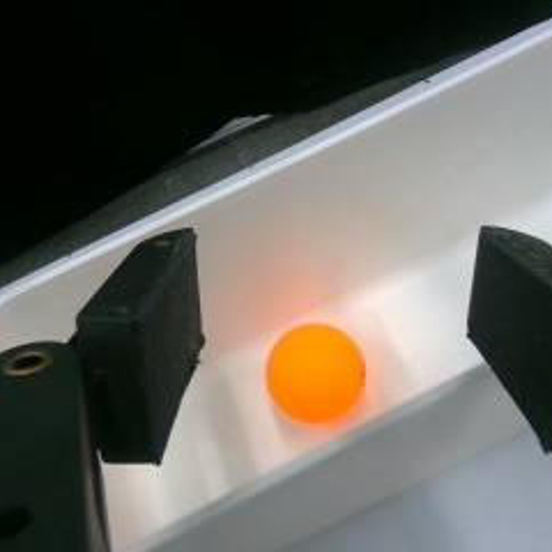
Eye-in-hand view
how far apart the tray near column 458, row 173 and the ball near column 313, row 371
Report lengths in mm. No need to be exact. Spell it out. one hundred one millimetres
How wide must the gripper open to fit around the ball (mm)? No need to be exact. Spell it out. forty-two millimetres
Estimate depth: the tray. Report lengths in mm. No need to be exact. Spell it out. two hundred five millimetres
